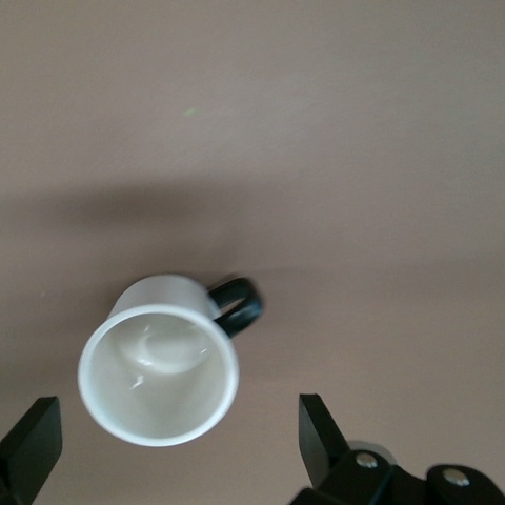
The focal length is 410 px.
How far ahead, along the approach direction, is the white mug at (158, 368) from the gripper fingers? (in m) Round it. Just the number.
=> 0.16
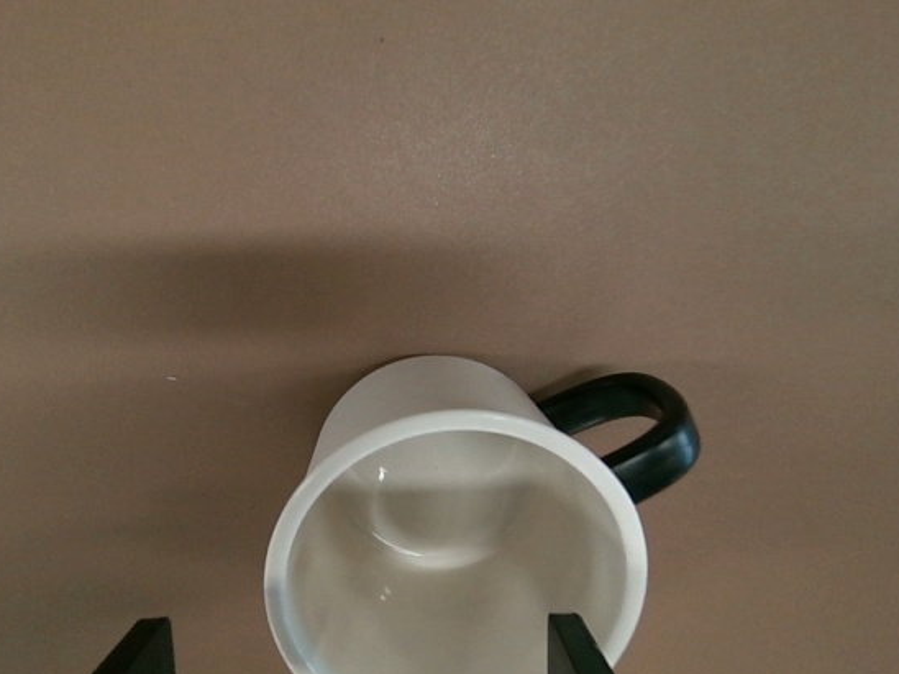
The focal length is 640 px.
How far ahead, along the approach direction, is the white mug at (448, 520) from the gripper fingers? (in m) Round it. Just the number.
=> 0.08
